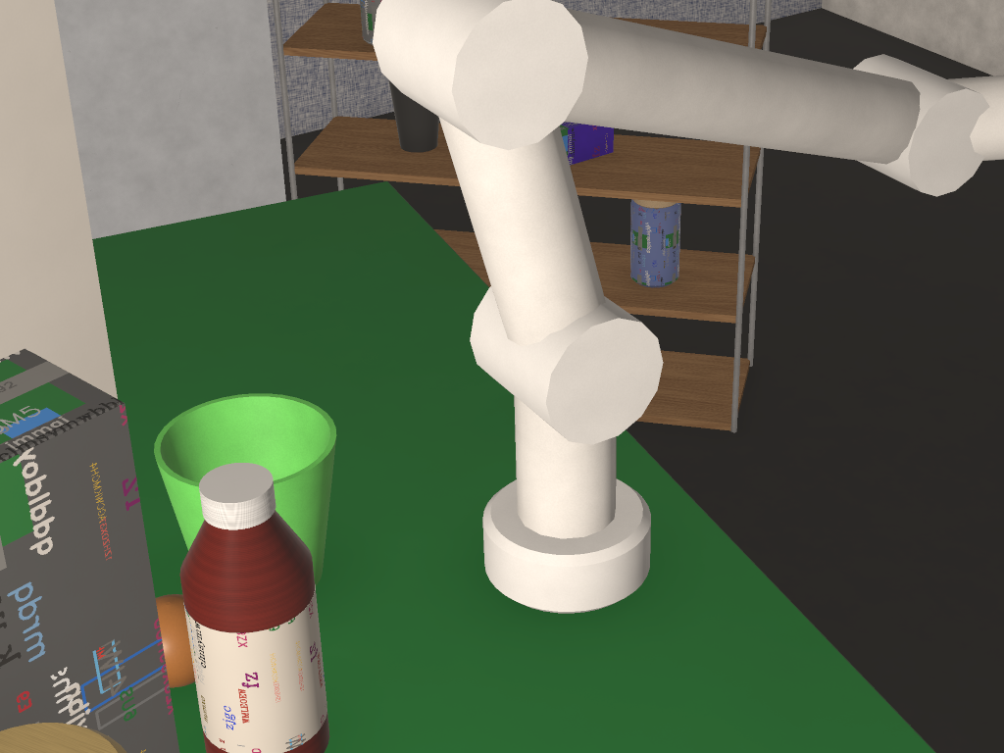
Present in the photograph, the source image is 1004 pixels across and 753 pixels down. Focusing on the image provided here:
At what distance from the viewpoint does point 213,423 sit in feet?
2.903

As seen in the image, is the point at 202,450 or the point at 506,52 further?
the point at 202,450

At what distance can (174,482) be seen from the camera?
0.827 m

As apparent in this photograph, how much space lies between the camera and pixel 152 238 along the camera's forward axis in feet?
4.070

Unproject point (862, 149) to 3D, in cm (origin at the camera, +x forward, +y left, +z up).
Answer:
(95.5, -19.6, 12.4)

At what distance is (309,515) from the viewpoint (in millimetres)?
844

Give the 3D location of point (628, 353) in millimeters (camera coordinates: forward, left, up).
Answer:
(800, -58, 11)

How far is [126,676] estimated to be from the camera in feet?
2.293

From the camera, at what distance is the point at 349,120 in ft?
8.998

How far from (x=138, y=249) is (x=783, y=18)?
3.274 meters

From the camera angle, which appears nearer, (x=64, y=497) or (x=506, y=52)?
(x=64, y=497)

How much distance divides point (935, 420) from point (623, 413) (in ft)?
6.317

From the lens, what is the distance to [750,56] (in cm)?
85.5

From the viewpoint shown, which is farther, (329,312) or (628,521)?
(329,312)

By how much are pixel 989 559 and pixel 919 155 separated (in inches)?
57.47

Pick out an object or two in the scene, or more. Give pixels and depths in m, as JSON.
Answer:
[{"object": "bottle", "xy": [253, 621], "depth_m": 0.716}]

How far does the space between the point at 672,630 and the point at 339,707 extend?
16.4 cm

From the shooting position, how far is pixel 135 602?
68.9cm
